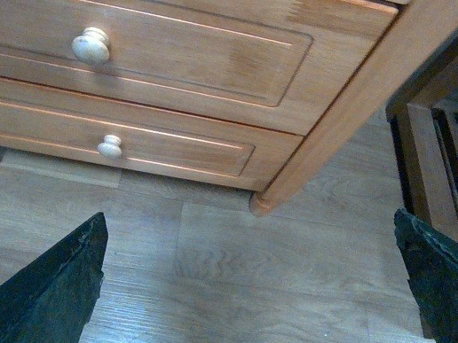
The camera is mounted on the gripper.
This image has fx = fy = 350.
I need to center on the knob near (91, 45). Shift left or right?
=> Left.
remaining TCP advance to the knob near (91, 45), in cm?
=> 16.0 cm.
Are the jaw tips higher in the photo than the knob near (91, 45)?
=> No.
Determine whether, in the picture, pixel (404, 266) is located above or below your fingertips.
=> Below.
